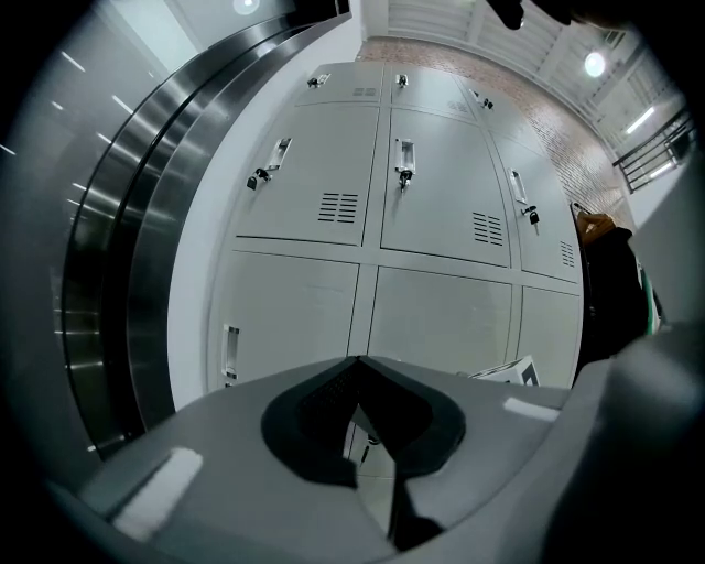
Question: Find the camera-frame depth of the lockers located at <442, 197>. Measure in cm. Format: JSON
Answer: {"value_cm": 27.4}

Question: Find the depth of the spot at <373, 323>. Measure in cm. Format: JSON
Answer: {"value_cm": 25.3}

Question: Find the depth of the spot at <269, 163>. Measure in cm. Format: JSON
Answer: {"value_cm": 31.4}

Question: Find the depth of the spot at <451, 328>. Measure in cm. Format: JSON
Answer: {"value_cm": 24.2}

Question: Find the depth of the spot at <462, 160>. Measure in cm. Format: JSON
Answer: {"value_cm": 28.4}

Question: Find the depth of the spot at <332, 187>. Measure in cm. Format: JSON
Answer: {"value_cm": 29.2}

